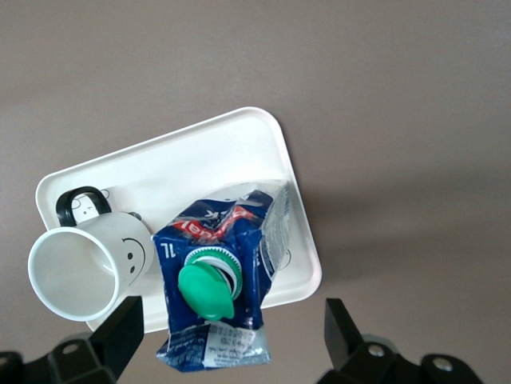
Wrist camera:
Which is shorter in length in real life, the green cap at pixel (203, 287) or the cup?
The green cap.
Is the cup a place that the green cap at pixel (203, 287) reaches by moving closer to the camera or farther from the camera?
Farther.
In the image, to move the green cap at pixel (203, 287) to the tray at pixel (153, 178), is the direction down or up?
Up.
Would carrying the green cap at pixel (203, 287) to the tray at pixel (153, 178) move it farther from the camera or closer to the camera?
Farther.
